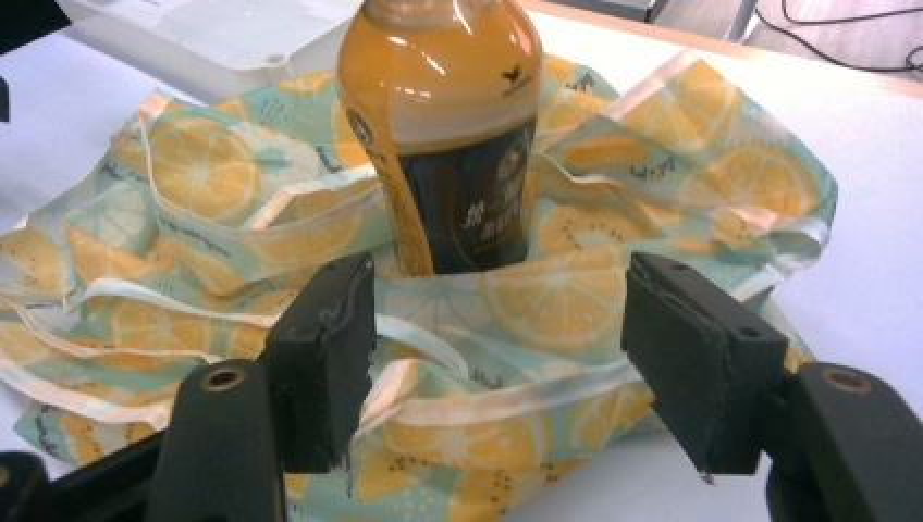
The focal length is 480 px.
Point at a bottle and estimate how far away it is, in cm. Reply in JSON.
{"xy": [440, 57], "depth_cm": 11.7}
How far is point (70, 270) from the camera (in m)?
0.21
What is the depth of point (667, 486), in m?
0.18
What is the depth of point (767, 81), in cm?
32.4
